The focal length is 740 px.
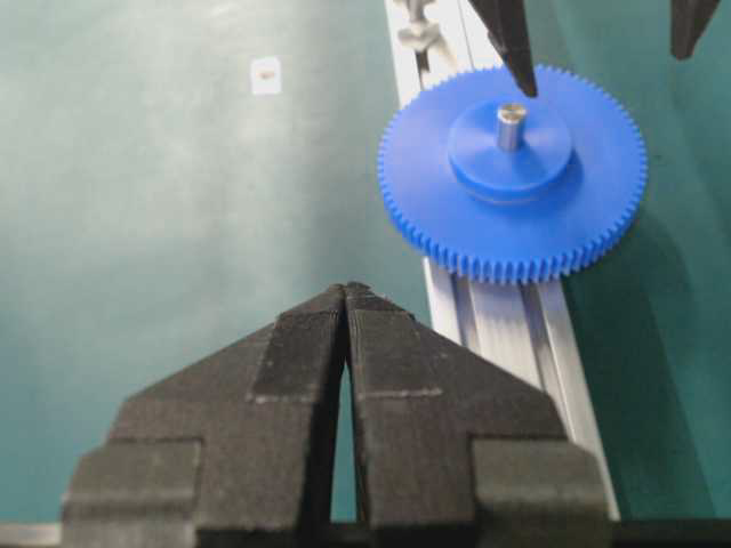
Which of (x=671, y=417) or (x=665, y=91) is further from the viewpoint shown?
(x=665, y=91)

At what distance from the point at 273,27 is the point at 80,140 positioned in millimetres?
140

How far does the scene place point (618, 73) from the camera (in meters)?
0.415

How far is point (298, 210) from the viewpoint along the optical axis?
40.0 centimetres

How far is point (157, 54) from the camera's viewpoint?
48.0 cm

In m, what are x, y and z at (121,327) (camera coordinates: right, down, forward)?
(-0.122, 0.022, 0.379)

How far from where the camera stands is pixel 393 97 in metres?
0.430

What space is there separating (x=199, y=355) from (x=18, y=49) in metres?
0.284

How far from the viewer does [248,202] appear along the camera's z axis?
0.408 metres

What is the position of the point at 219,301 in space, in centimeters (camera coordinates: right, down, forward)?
(-7.2, 0.9, 37.8)

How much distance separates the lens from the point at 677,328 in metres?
0.336

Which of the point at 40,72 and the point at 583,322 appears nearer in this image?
the point at 583,322

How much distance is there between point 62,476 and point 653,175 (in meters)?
0.323

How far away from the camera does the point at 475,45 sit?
415mm

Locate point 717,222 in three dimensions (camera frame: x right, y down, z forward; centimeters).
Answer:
(17.3, -3.0, 36.0)

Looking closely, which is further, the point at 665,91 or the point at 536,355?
the point at 665,91

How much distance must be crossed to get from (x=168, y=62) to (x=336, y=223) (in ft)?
0.577

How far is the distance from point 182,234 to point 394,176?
0.429 ft

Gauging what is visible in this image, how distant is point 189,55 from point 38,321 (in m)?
0.196

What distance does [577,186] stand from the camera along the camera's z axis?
322 millimetres

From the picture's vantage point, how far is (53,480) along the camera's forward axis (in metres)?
0.342
